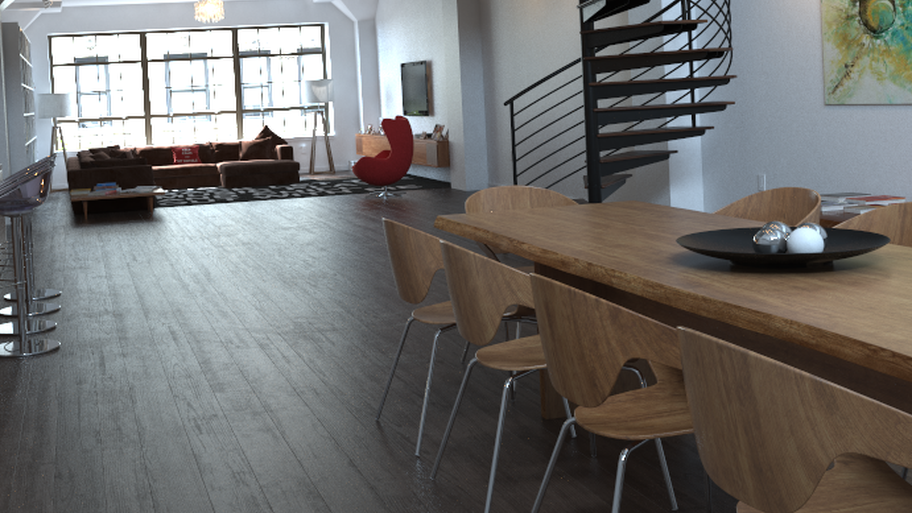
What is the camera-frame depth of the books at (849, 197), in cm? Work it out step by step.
Edges: (821, 197), (871, 194)
Actual size parallel to the image plane ~ 32.6 cm
Size in pixels = sqrt((871 - 821)**2 + (197 - 194)**2) = 50 px
Focal length ~ 1170 px
Depth = focal length * actual size / size in pixels = 1170 * 32.6 / 50 = 762.8 cm
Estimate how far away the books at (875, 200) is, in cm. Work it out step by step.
Edges: (847, 200), (905, 200)
Actual size parallel to the image plane ~ 36.0 cm
Size in pixels = 905 - 847 = 58 px
Depth = focal length * actual size / size in pixels = 1170 * 36.0 / 58 = 726.2 cm
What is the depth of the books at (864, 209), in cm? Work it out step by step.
Edges: (844, 214), (886, 206)
Actual size parallel to the image plane ~ 25.4 cm
Size in pixels = sqrt((886 - 844)**2 + (214 - 206)**2) = 43 px
Depth = focal length * actual size / size in pixels = 1170 * 25.4 / 43 = 691.1 cm
